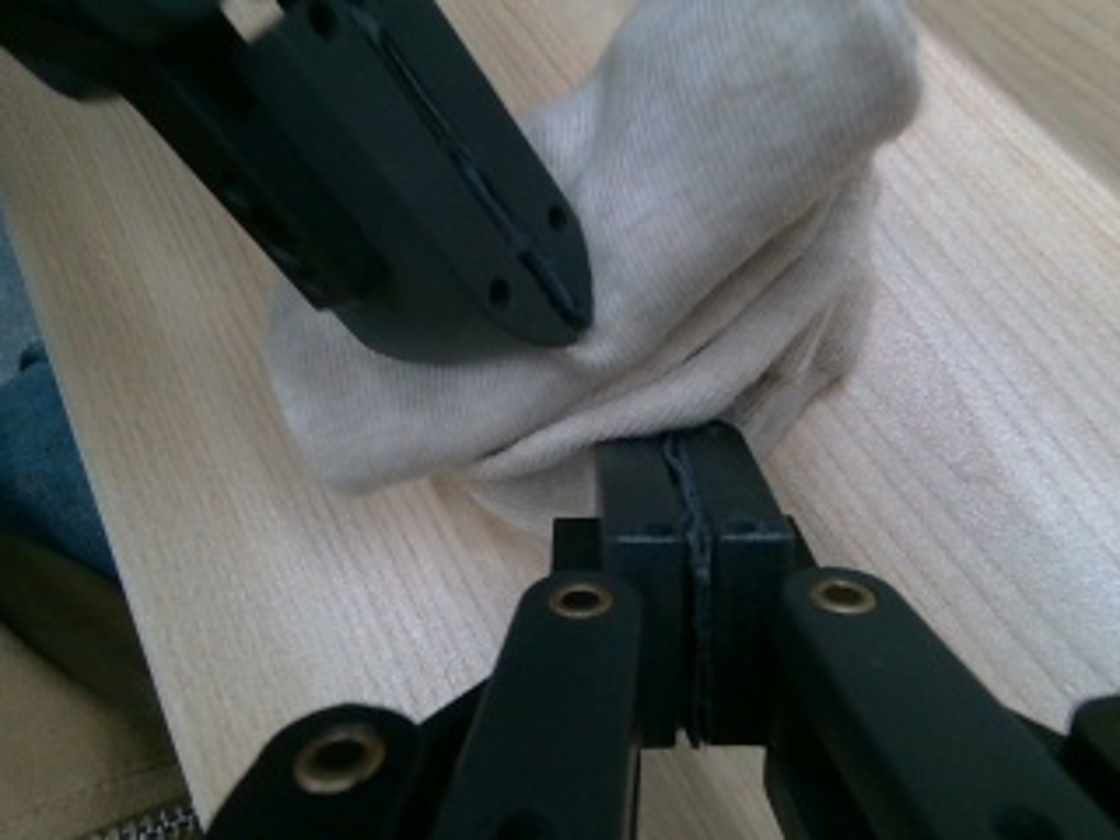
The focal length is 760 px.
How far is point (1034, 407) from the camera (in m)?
0.11
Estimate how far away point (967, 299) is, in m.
0.12
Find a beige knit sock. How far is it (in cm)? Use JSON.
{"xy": [708, 145], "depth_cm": 7.4}
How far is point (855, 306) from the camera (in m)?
0.11
